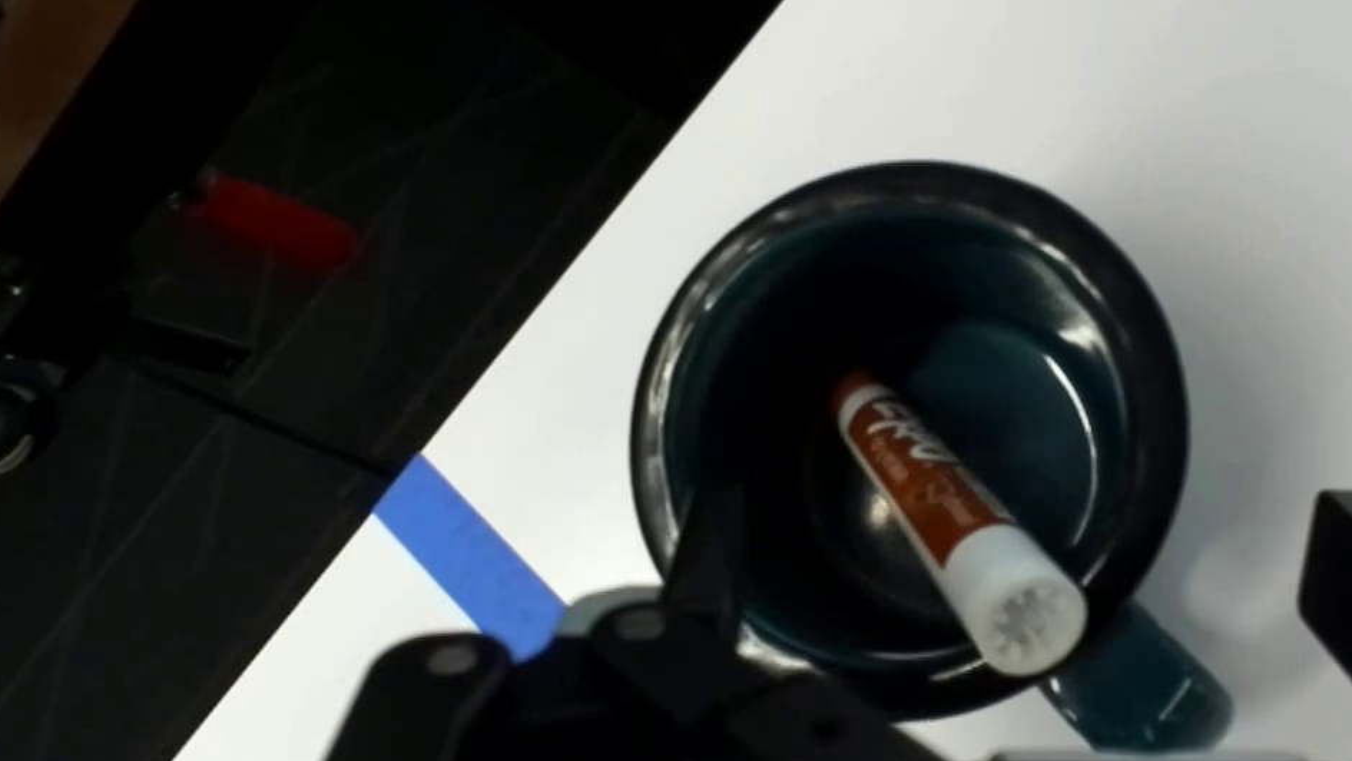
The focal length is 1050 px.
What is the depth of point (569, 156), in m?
1.274
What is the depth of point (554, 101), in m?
1.288
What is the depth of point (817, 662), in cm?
18.8
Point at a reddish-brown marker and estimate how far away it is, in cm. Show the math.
Position in the image: (923, 479)
Endpoints: (917, 554), (987, 488)
Span in pixels = sqrt((987 - 917)^2 + (554 - 488)^2) = 96 px
Physical span ≈ 1.8 cm
Distance = focal length * physical span / span in pixels = 1050 * 1.8 / 96 = 19.7 cm
